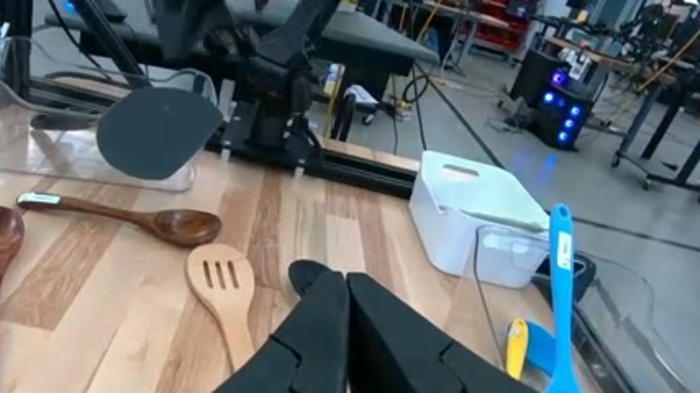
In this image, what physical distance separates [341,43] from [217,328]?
2.629ft

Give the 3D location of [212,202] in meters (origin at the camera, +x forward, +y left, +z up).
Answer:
(0.623, 0.165, -0.007)

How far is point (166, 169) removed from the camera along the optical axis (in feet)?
1.694

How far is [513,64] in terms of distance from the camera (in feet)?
17.892

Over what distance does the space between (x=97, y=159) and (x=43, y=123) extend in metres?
0.067

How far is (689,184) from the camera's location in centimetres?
468.3

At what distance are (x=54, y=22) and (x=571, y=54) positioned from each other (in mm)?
4990

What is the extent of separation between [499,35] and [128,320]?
5.539m

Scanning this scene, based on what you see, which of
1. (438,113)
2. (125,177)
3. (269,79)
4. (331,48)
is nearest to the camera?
(125,177)

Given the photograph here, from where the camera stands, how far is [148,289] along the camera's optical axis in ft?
1.491

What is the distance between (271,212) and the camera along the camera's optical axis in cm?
64.7

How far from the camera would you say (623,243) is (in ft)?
11.178

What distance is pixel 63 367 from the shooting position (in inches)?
13.95

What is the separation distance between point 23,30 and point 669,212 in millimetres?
4513

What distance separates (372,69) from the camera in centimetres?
116.5

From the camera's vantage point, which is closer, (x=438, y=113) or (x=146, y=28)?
(x=146, y=28)

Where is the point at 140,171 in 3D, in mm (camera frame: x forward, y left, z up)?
(508, 207, 25)

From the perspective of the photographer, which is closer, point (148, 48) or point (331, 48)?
point (148, 48)

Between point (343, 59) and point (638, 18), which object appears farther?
point (638, 18)

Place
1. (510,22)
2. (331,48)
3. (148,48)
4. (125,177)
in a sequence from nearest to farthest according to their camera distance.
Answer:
(125,177) < (148,48) < (331,48) < (510,22)

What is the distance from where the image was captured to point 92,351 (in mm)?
375

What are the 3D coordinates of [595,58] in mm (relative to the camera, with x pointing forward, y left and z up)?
(4825, -2093, 1189)

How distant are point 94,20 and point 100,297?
0.428 meters
